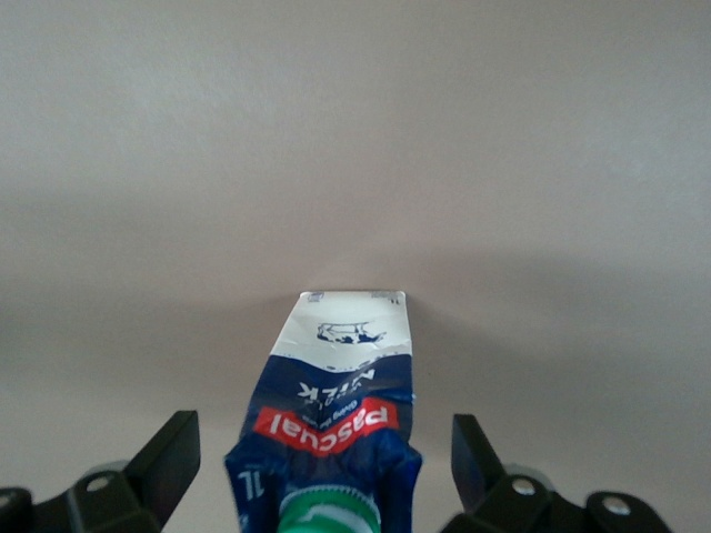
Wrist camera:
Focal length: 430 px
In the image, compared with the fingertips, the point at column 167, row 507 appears lower.
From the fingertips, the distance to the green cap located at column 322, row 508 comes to 5 cm.
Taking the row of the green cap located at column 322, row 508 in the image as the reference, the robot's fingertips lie above it.
